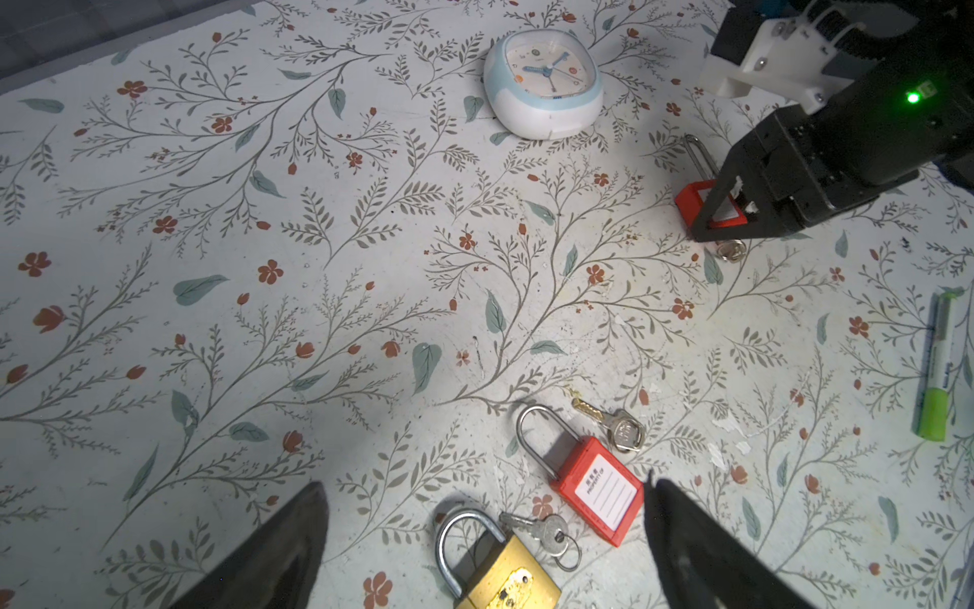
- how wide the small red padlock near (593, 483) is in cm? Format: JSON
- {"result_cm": 4.0}
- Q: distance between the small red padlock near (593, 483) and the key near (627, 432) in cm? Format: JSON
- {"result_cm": 4.8}
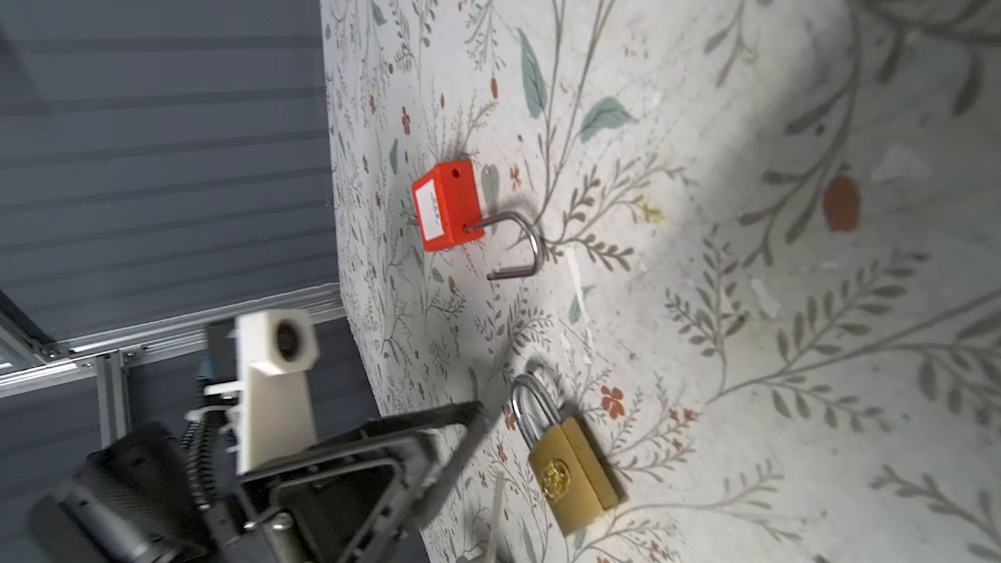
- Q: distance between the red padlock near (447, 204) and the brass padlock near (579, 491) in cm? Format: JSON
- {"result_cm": 14.6}
